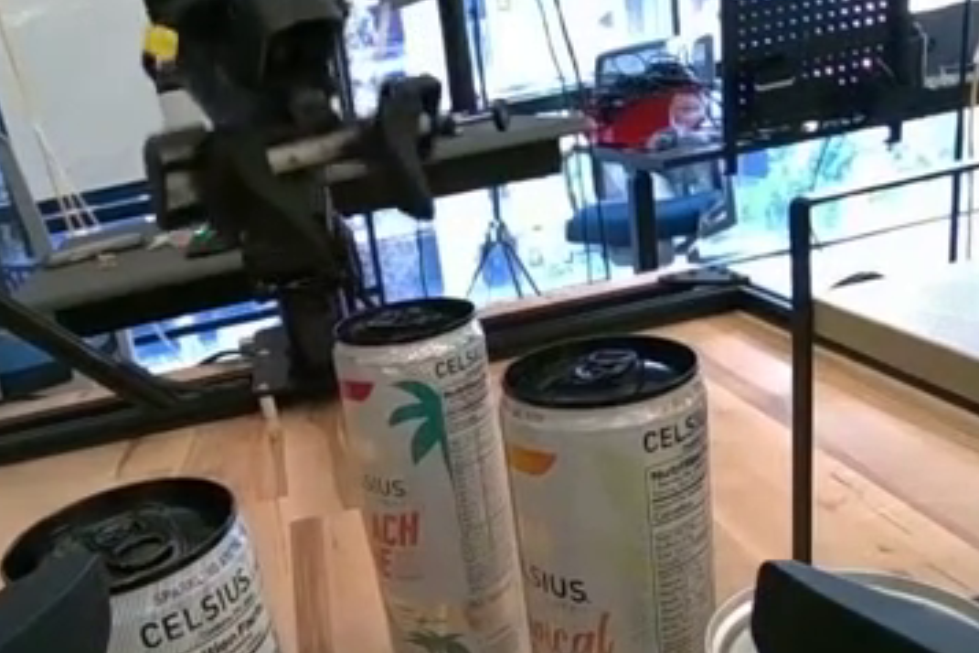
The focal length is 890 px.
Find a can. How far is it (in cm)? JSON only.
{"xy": [607, 396], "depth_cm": 23.2}
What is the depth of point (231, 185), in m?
0.47
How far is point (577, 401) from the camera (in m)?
0.23
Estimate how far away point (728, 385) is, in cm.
63.0
